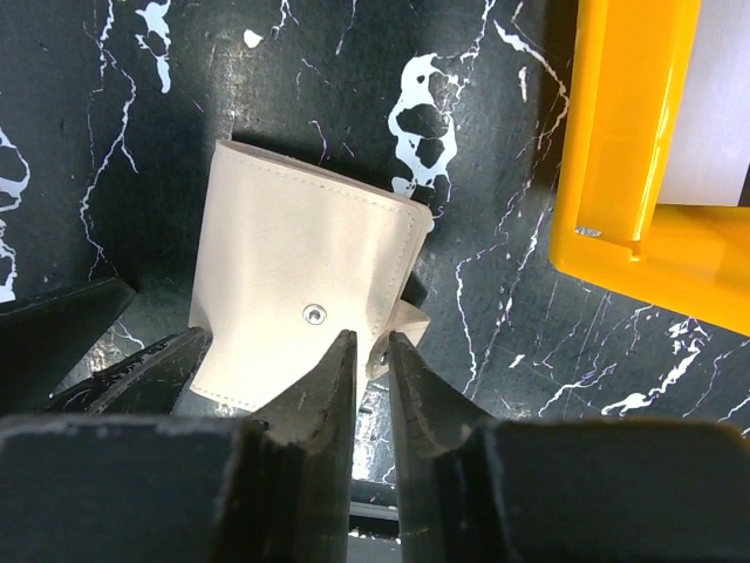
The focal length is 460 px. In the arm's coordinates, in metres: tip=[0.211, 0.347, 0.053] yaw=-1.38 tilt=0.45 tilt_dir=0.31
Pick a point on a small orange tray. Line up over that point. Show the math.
Small orange tray: pixel (609, 142)
Spot straight below the gripper: (378, 314)
Gap right in the picture ≈ 0.066 m
Gap up in the picture ≈ 0.063 m
Picture right, in the arm's axes = (cos(yaw), sin(yaw)) = (cos(-1.38), sin(-1.38)) = (0.190, -0.982)
Picture up, in the arm's axes = (-sin(yaw), cos(yaw)) = (0.982, 0.190)
Move = gap right × picture right + gap up × picture up = 0.066 × (0.190, -0.982) + 0.063 × (0.982, 0.190) = (0.074, -0.053) m
New position = tip + move = (0.211, 0.347) + (0.074, -0.053) = (0.285, 0.294) m
Length of the move = √(0.074² + (-0.053)²) = 0.091 m
Already lined up (within 0.02 m)? 0.091 ≥ 0.02, so no
